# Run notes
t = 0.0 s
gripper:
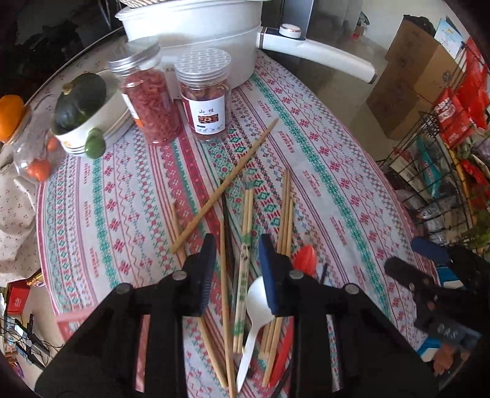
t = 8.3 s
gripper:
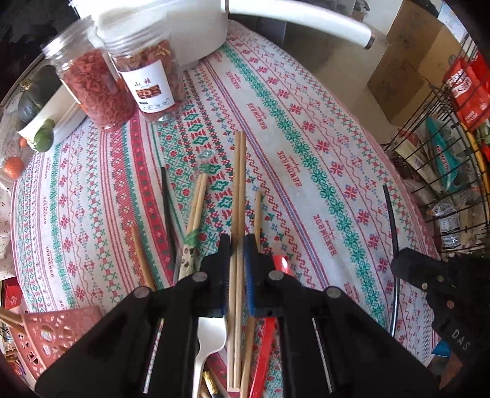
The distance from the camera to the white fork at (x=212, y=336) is 11.5 cm.
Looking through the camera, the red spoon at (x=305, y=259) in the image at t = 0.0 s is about 18.7 cm away.
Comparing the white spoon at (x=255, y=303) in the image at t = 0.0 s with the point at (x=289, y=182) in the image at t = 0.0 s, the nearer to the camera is the white spoon at (x=255, y=303) in the image at t = 0.0 s.
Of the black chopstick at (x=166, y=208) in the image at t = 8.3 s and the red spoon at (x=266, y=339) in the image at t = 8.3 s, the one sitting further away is the black chopstick.
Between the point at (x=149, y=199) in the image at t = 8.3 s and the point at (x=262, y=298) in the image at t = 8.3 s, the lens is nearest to the point at (x=262, y=298) in the image at t = 8.3 s.
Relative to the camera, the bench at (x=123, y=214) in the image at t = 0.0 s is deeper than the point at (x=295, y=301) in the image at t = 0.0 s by 14.2 cm.
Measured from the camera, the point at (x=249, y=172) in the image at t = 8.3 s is 17.5 cm away.
